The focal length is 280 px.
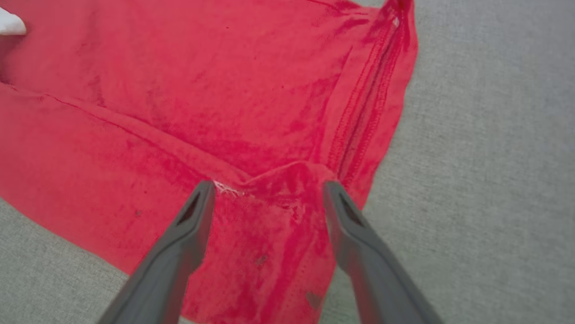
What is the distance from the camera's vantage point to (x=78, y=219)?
148 mm

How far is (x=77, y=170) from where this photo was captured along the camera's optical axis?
158 millimetres

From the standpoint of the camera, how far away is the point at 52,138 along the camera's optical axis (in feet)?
0.549

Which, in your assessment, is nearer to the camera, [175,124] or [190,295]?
[190,295]

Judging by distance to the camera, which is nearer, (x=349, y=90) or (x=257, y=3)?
(x=349, y=90)

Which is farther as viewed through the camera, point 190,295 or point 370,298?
point 190,295

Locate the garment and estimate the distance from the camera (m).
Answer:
(187, 87), 0.183 m

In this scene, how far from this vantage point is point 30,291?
140 millimetres

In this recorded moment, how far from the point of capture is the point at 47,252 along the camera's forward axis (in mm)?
147

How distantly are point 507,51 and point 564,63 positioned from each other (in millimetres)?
42

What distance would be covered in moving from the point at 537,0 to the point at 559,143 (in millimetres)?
142

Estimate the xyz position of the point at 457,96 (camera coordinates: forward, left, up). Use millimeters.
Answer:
(185, -110, 42)

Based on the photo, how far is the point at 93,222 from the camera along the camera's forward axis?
147mm

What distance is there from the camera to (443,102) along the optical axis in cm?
18.3

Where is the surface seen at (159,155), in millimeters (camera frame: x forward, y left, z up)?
(161, 79, 4)

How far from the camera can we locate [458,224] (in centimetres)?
15.3

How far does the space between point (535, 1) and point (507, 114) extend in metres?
0.132
